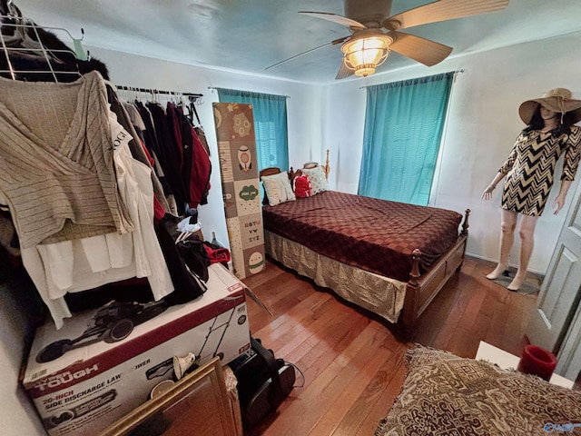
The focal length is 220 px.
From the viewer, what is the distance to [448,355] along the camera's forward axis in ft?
2.61

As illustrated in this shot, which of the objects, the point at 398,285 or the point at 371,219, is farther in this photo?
the point at 371,219

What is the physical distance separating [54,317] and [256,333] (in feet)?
4.45

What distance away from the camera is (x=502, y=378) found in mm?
667

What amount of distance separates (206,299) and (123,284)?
0.35 meters

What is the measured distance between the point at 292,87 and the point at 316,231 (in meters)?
2.57

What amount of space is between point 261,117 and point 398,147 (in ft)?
6.42

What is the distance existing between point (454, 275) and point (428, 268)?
0.99m

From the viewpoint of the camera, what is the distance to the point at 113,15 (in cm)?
146

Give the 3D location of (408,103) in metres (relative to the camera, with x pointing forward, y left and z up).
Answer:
(2.94, -1.55, 1.51)

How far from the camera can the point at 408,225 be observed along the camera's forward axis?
2.11 m

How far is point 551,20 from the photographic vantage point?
172cm

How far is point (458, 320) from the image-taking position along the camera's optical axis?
6.23 feet

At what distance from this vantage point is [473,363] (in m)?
0.73

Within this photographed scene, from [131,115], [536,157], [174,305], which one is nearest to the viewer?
[174,305]

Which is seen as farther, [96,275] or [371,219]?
[371,219]

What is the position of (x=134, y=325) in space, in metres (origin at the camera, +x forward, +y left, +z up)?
(0.84, 0.59, -0.41)

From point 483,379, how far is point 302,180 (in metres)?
2.83

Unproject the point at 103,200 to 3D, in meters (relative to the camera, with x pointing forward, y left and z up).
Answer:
(0.71, 0.59, 0.06)

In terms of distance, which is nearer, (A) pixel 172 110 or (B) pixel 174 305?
(B) pixel 174 305

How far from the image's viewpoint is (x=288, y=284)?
2465mm

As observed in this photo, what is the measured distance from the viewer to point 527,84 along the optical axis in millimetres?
2207

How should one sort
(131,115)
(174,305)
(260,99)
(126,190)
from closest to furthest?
(126,190)
(174,305)
(131,115)
(260,99)
